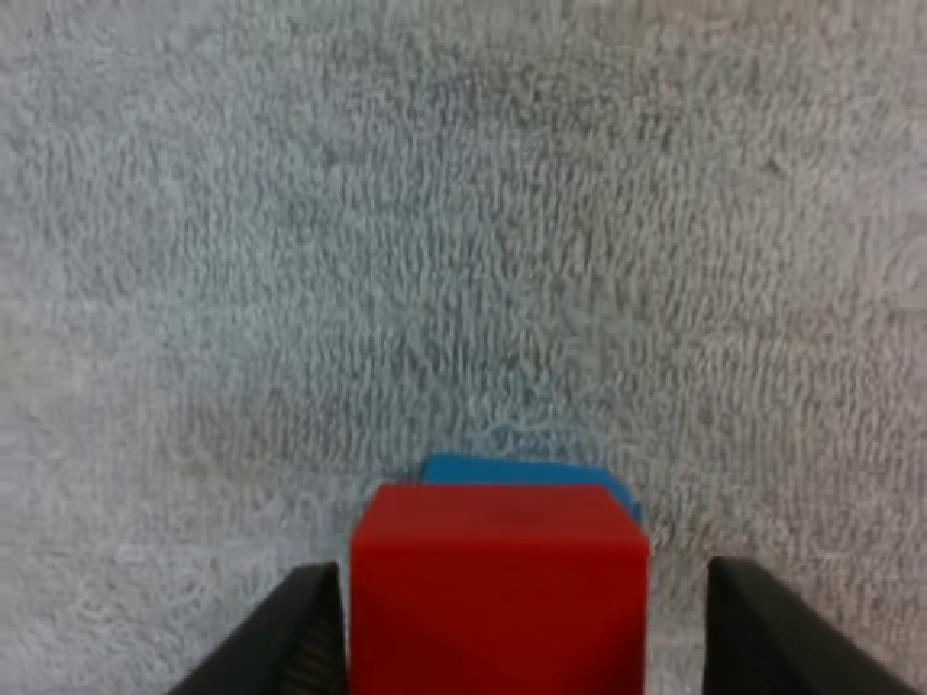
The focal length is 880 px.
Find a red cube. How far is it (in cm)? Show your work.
Position in the image: (490, 590)
Endpoints: (351, 589), (647, 591)
Apparent size = √((647 - 351)² + (591 - 589)²) = 296 px
Physical size ≈ 3.4 cm
Distance from the camera = focal length · physical size / apparent size = 880 · 3.4 / 296 = 10.1 cm
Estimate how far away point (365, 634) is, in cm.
10.2
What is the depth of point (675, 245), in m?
0.184
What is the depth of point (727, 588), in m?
0.104
